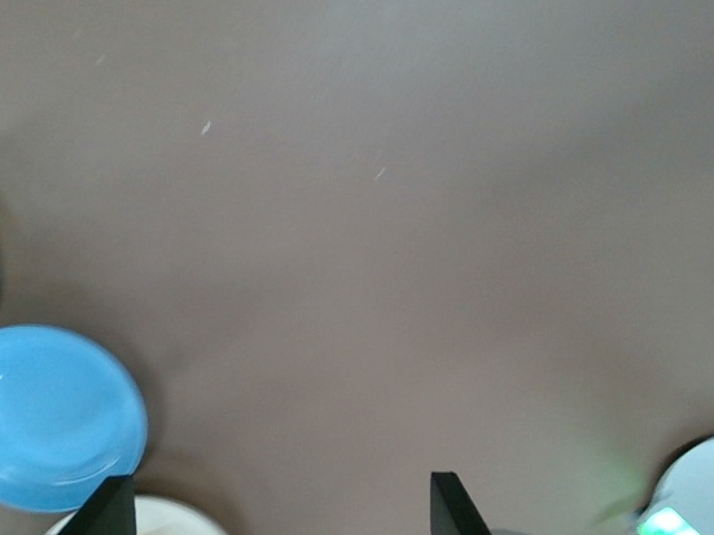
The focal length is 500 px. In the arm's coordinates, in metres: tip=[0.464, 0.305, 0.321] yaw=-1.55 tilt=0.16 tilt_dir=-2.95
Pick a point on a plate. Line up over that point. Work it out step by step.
Plate: pixel (36, 412)
Going straight down, the gripper lands at: (291, 271)
Gap right in the picture ≈ -0.255 m
Gap up in the picture ≈ -0.137 m
Picture right, in the arm's axes = (cos(yaw), sin(yaw)) = (cos(-1.55), sin(-1.55)) = (0.021, -1.000)
Picture up, in the arm's axes = (-sin(yaw), cos(yaw)) = (1.000, 0.021)
Move = gap right × picture right + gap up × picture up = -0.255 × (0.021, -1.000) + (-0.137) × (1.000, 0.021) = (-0.142, 0.252) m
Target = tip + move = (0.464, 0.305) + (-0.142, 0.252) = (0.322, 0.557) m
Distance to move = √((-0.142)² + 0.252²) = 0.289 m
Lined up before the move (within 0.02 m)? 0.289 ≥ 0.02, so no
